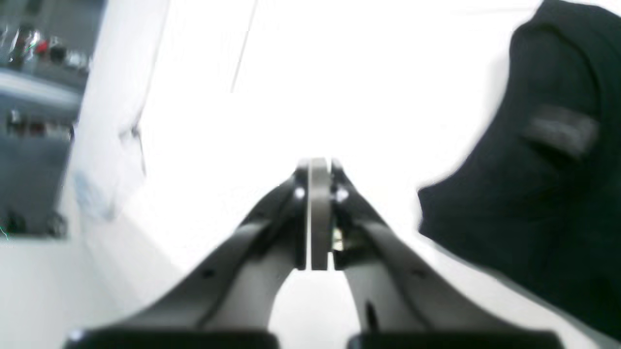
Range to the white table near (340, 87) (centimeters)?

30.1 centimeters.

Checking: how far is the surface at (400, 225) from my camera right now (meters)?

0.252 meters.

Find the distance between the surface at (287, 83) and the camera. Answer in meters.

0.351 meters.

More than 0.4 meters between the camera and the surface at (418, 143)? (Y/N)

N.

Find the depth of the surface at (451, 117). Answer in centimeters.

22.9 centimeters.

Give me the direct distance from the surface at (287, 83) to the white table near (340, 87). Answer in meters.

0.086 meters.

